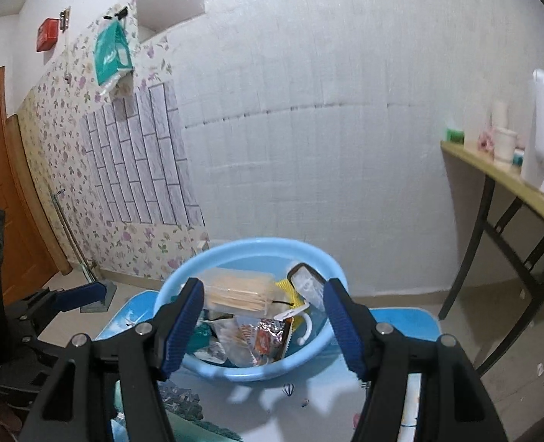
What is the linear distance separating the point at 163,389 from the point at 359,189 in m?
0.746

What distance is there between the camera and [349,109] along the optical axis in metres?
0.622

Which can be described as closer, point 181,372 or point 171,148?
point 181,372

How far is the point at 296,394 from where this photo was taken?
9.14 inches

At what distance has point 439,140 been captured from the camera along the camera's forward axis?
58.8cm

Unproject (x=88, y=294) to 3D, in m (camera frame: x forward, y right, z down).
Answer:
(0.163, -0.172, 0.070)

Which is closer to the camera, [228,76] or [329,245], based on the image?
[228,76]

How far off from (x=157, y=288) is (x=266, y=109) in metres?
1.126

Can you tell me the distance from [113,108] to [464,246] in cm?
158.5

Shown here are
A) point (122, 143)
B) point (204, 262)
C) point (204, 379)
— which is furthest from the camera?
point (122, 143)

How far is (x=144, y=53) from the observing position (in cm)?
61.8

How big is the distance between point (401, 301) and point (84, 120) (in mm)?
1737

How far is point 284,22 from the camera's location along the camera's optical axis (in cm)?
52.2

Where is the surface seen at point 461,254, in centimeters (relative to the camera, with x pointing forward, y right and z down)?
(74.7, 80.2, 14.1)

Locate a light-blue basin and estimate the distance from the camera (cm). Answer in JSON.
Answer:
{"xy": [328, 264], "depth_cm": 31.7}

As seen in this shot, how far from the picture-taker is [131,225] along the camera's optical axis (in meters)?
1.043

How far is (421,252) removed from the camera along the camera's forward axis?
79.1cm

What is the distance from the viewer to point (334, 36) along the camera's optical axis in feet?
1.695
